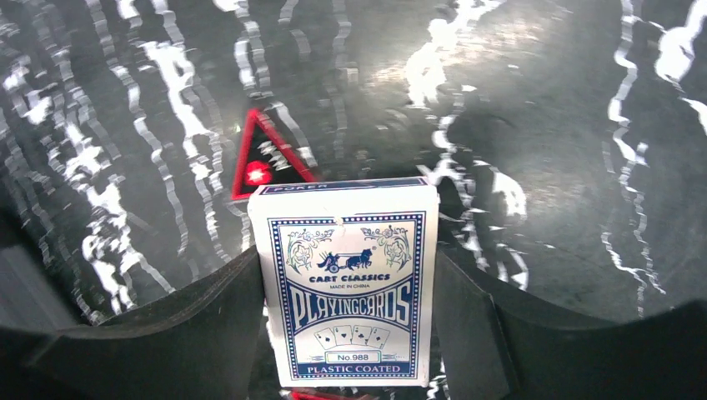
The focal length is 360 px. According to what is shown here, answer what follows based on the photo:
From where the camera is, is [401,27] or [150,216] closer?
[401,27]

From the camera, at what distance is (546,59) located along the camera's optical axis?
168 mm

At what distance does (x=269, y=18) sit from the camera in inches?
7.86

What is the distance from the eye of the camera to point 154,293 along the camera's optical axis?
0.284 m

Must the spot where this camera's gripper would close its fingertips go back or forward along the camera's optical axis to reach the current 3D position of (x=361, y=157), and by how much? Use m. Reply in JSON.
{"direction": "forward", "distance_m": 0.057}

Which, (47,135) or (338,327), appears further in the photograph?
(47,135)

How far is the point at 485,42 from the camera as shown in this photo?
17.3 cm

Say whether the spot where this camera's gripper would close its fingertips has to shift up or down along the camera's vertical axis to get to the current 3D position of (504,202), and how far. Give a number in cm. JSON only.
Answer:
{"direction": "up", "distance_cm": 1.9}

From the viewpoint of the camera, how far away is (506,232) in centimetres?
19.4

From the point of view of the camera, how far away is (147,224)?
0.875 feet

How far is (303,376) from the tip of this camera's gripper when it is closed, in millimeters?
59

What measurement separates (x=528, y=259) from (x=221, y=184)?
192 mm

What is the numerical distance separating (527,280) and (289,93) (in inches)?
6.67

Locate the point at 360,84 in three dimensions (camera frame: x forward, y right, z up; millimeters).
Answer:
(195, 3, 64)

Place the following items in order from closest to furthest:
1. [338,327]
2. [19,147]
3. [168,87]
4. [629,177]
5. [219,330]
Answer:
[219,330], [338,327], [629,177], [168,87], [19,147]

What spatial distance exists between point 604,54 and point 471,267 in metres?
0.126

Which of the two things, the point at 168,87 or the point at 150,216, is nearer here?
the point at 168,87

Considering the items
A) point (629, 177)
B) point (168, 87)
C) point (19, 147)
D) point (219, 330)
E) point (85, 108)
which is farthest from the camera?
point (19, 147)

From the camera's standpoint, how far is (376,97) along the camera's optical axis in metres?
0.195

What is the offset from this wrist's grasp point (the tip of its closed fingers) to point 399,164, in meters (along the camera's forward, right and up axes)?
(0.052, 0.027, 0.041)

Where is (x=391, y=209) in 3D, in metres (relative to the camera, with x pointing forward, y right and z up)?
(0.123, 0.013, -0.002)

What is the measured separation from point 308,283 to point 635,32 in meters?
0.176

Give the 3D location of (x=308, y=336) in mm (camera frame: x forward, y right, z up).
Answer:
(146, -19, -54)

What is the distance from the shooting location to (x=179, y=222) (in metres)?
0.257

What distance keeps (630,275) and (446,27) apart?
0.156 m

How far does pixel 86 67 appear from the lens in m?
0.244

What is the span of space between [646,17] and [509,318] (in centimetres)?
16.2
